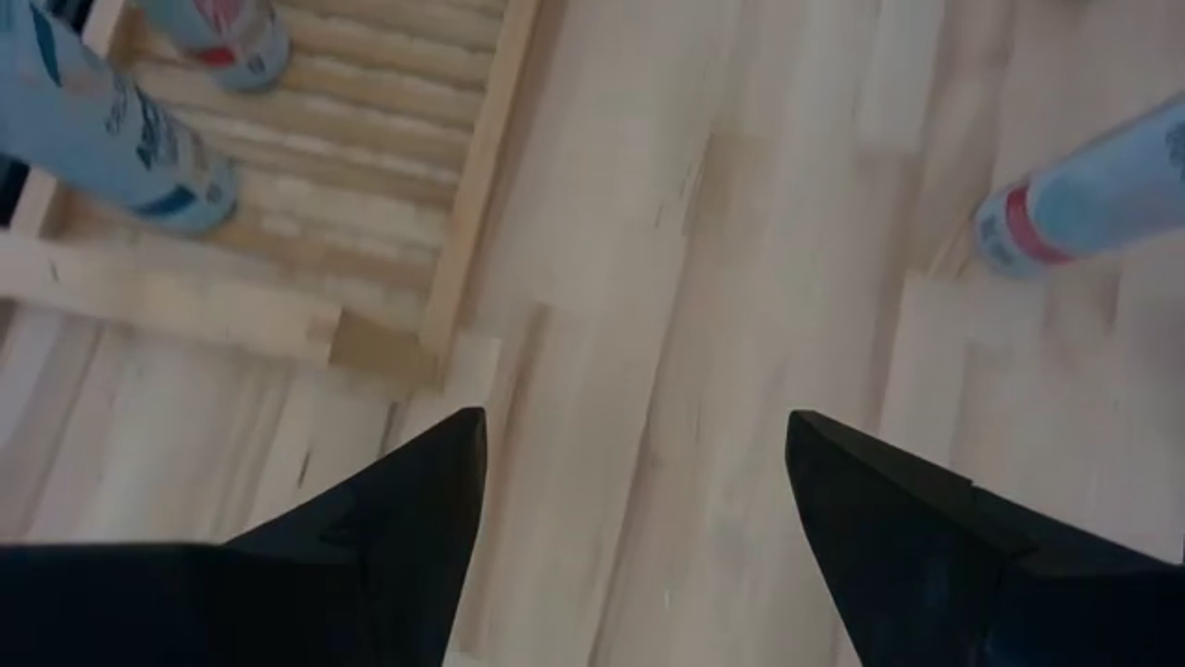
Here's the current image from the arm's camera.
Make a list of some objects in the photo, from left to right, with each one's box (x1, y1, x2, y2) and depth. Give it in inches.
light blue can: [0, 0, 237, 235], 9.3 in
wooden slatted rack: [0, 0, 541, 385], 14.3 in
light blue can: [137, 0, 291, 91], 13.0 in
light blue can: [976, 98, 1185, 278], 11.0 in

